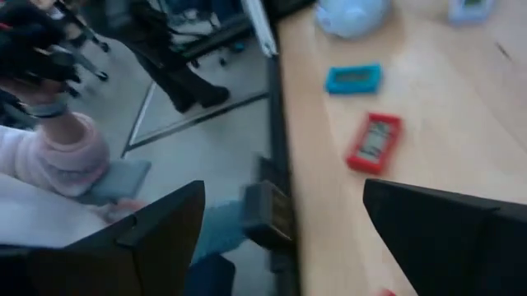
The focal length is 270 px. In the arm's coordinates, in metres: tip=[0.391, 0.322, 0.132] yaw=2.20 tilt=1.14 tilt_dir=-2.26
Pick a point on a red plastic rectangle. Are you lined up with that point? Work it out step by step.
Red plastic rectangle: pixel (361, 164)
Spot straight below the gripper: (364, 281)
Error right in the image: about 0.022 m
Error up in the image: about 0.097 m
Image right, in the arm's axes = (cos(yaw), sin(yaw)) = (cos(2.20), sin(2.20)) = (-0.589, 0.808)
Image up, in the arm's axes = (-sin(yaw), cos(yaw)) = (-0.808, -0.589)
Move = error right * image right + error up * image up = 0.022 * (-0.589, 0.808) + 0.097 * (-0.808, -0.589) = (-0.091, -0.039) m
Goal = tip + move = (0.391, 0.322) + (-0.091, -0.039) = (0.300, 0.283) m
Distance to move = sqrt((-0.091)^2 + (-0.039)^2) = 0.099 m
Lined up (within 0.02 m)? 0.099 >= 0.02, so no
